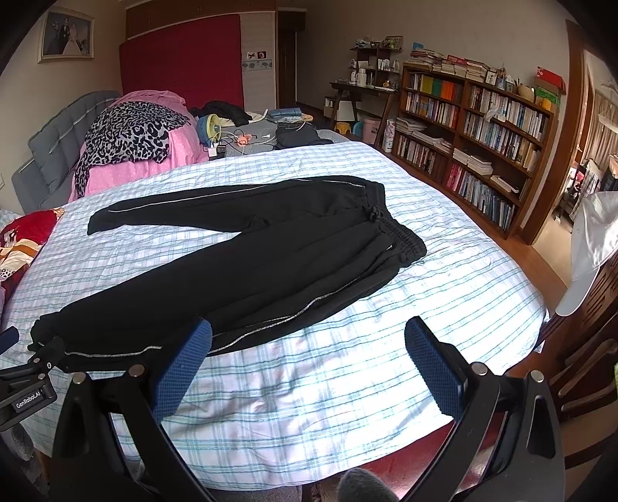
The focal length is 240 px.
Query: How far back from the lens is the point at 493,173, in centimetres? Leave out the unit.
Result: 149.5
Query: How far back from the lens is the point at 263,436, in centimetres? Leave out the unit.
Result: 21.2
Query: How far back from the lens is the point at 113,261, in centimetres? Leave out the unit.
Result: 42.6
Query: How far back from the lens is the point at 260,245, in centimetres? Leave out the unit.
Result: 44.4
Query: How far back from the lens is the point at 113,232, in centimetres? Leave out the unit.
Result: 50.8
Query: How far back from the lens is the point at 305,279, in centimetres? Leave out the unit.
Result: 38.8
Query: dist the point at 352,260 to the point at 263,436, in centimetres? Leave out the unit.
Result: 31.8
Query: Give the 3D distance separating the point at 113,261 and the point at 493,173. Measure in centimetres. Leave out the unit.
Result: 244.2
